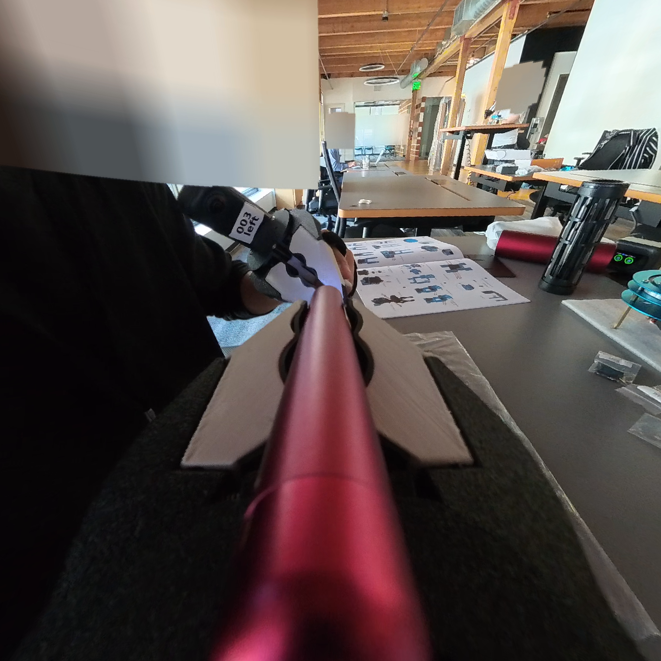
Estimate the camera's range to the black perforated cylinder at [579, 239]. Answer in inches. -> 17.9 in, roughly.
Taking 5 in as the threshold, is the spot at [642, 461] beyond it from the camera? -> Yes.
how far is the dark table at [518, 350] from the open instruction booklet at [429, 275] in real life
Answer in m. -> They're about 0.254 m apart.
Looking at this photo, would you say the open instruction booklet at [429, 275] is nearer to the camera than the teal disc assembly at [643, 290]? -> No.
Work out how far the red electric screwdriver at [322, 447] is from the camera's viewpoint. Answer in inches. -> Roughly 2.0 in.
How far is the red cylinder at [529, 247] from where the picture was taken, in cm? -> Its depth is about 61.3 cm.
